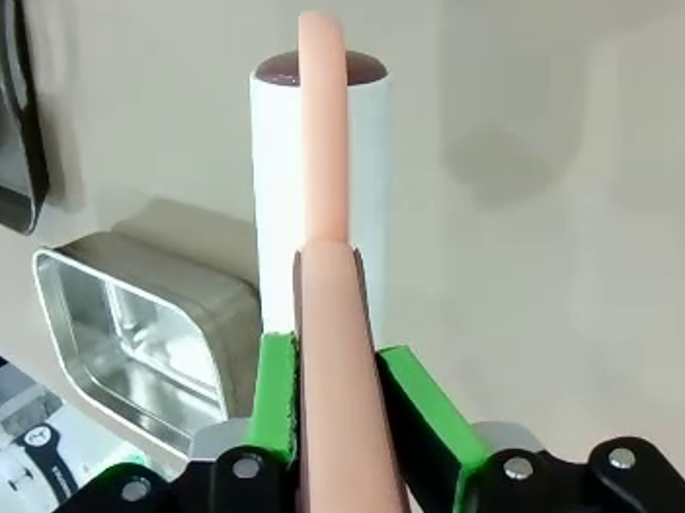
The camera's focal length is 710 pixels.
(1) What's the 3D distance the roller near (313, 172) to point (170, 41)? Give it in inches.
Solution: 9.3
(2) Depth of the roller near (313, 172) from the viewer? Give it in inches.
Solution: 7.0
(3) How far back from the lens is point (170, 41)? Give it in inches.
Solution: 14.7
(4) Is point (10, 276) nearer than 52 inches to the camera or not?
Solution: yes
